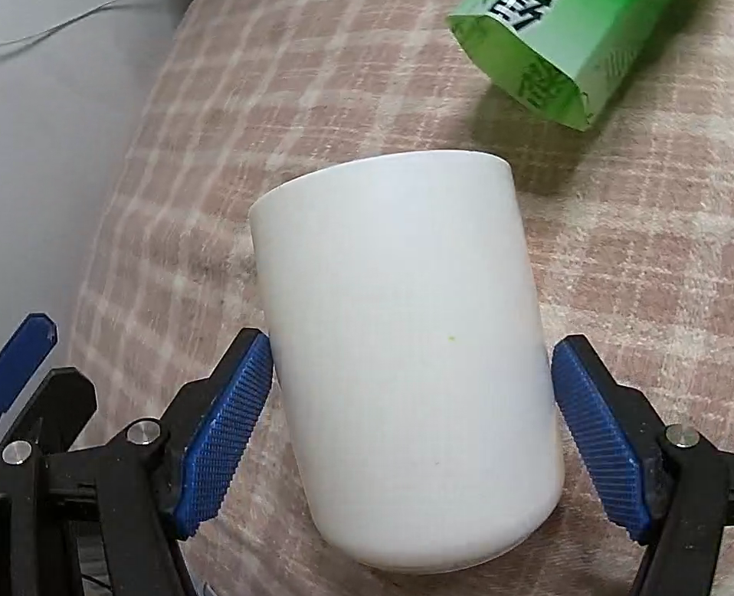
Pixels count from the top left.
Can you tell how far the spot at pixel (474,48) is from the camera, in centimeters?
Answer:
~14.8 centimeters
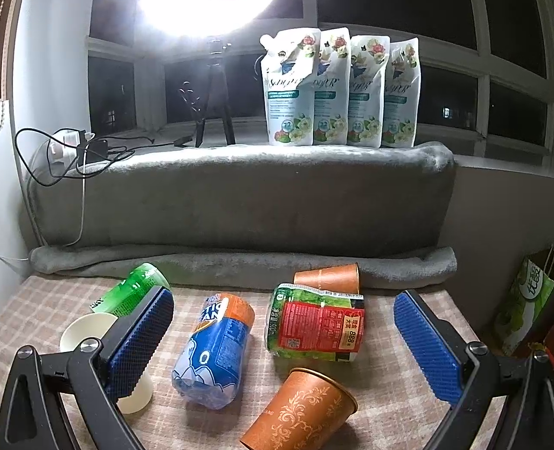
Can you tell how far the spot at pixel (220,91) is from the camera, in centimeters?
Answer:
~41.3 centimeters
